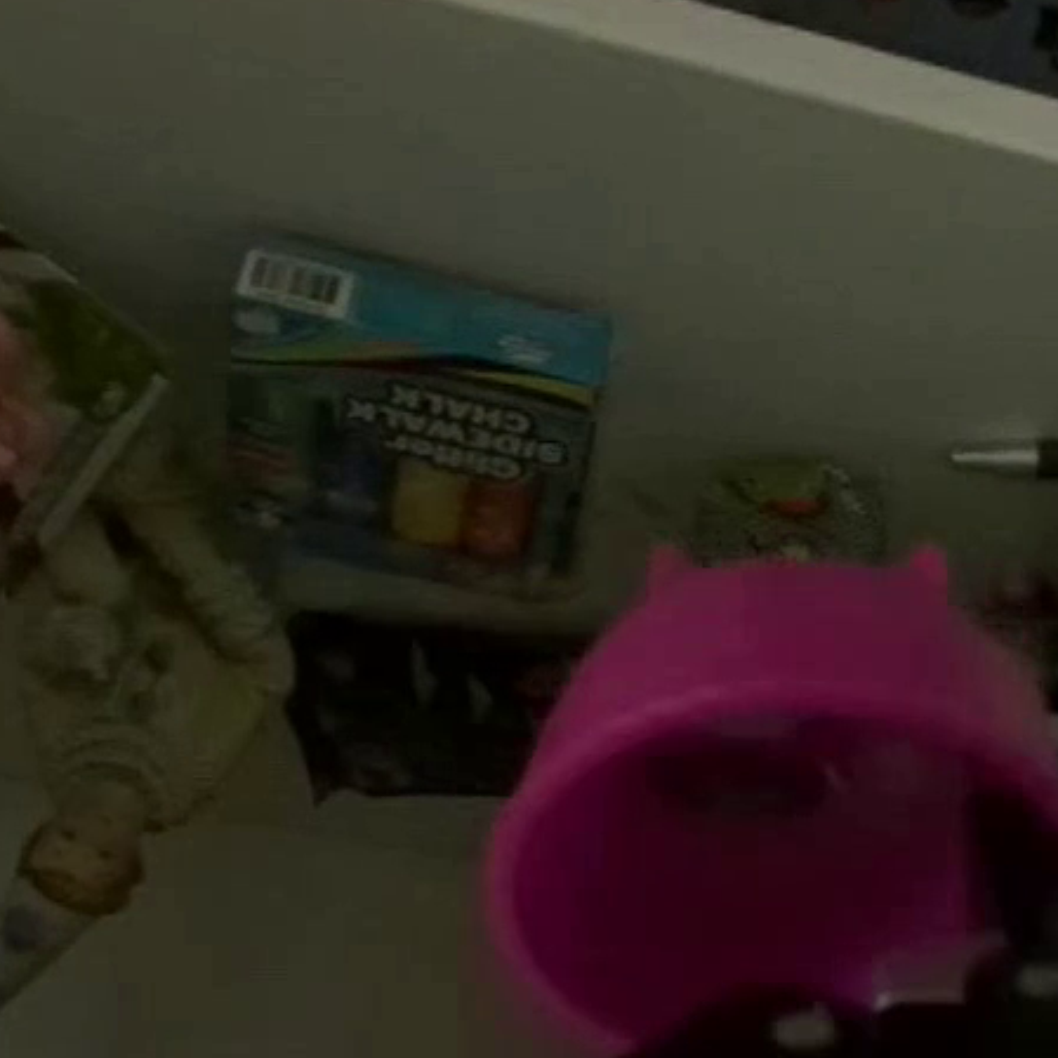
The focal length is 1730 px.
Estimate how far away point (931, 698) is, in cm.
15.3
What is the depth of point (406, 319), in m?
0.410
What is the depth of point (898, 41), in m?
0.636
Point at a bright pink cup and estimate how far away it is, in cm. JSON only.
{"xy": [701, 818], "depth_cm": 19.5}
